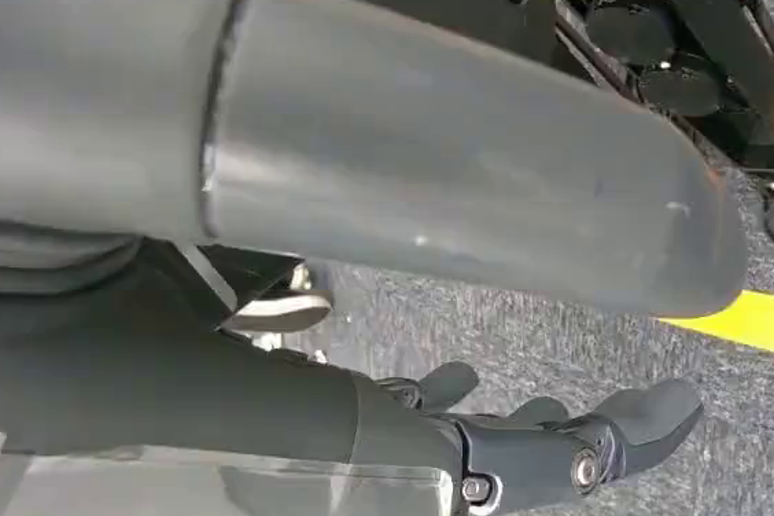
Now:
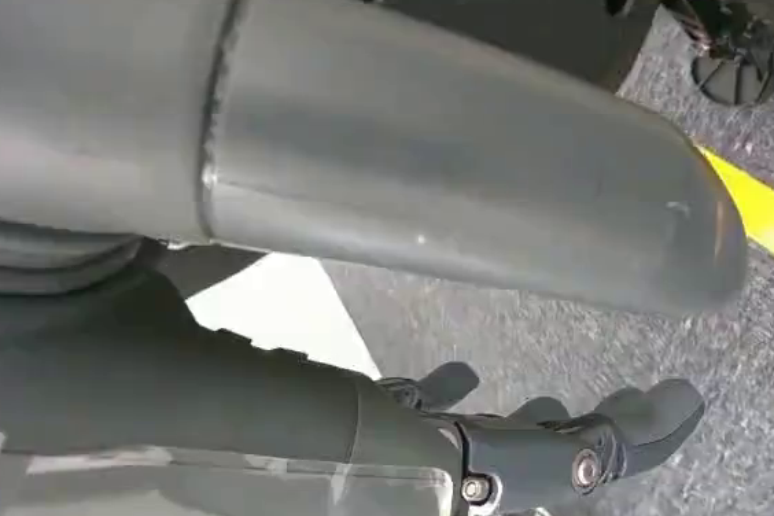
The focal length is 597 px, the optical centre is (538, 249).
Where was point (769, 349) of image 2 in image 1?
out of view
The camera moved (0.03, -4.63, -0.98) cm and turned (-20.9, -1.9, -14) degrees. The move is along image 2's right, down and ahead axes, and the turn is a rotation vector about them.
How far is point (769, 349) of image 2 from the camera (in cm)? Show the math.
In image 1: out of view, so can't triangulate
Depth by eye ≈ 43.7 cm
